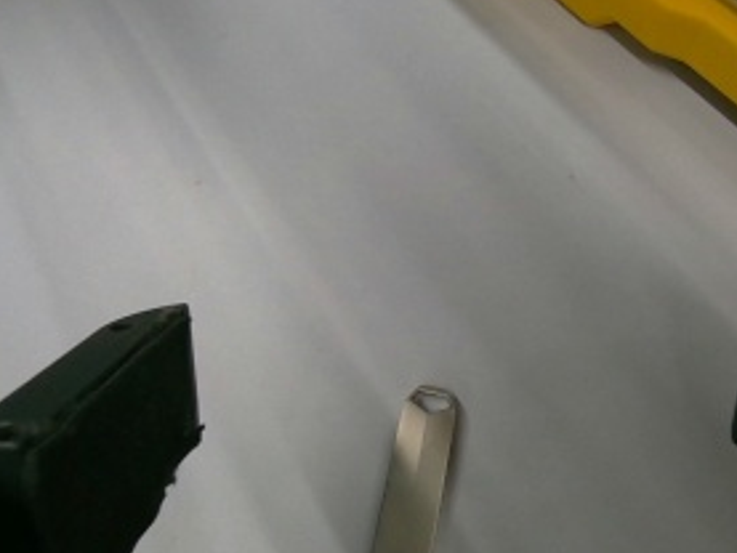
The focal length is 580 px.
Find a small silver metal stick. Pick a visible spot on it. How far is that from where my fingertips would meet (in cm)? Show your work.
Where the fingertips would meet: pixel (451, 318), depth: about 11.2 cm
Small silver metal stick: pixel (416, 482), depth: about 12.4 cm
Forward = object depth - fingertip depth = 12.4 - 11.2 = 1.2 cm
Right of the fingertips: about -0.7 cm
Down from the fingertips: about 3.6 cm
Total distance = sqrt(forward^2 + right^2 + down^2) = sqrt(1.2^2 + (-0.7)^2 + 3.6^2) = 3.9 cm
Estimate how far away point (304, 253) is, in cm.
15.2
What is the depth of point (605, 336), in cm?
13.8
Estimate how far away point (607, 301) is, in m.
0.142
